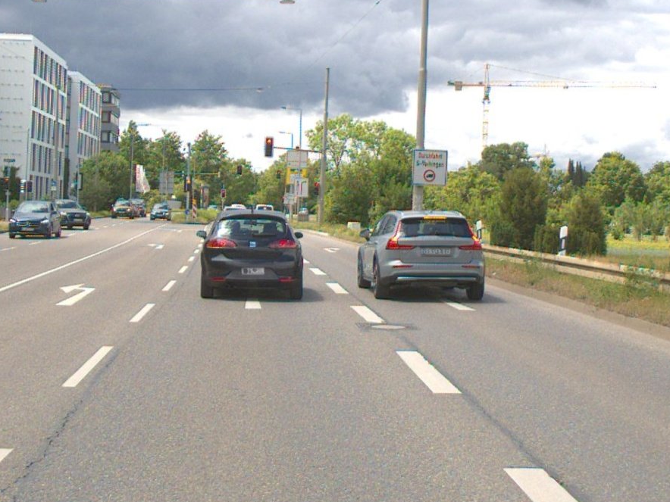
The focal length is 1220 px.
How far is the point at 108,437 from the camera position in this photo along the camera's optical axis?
322 inches

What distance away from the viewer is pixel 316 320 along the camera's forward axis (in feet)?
54.7

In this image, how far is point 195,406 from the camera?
30.9ft

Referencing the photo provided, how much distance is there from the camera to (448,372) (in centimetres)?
1156

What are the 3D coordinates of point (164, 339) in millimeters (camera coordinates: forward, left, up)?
(14145, 1972, -976)

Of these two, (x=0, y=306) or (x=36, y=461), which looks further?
(x=0, y=306)

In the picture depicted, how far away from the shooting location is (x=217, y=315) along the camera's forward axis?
17.3 meters

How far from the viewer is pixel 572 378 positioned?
11251 millimetres

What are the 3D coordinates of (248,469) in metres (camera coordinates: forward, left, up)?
(7.28, 0.52, -1.23)

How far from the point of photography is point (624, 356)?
12832 millimetres

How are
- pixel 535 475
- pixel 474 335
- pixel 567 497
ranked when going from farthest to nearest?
pixel 474 335, pixel 535 475, pixel 567 497

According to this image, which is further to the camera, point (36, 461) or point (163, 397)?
point (163, 397)

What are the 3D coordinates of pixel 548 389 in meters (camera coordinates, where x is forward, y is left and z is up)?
(10.57, -1.82, -1.13)

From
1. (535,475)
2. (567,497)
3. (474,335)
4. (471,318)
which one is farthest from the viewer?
(471,318)

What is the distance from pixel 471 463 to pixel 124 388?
12.5 ft

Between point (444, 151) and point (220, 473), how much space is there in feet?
124

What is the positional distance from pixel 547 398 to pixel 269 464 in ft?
11.5

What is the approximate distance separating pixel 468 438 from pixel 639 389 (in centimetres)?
285

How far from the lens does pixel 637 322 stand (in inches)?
637

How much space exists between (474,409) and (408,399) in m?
0.70

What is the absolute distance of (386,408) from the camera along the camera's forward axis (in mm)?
9552

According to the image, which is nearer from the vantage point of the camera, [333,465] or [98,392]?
[333,465]

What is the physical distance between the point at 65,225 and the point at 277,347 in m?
43.7
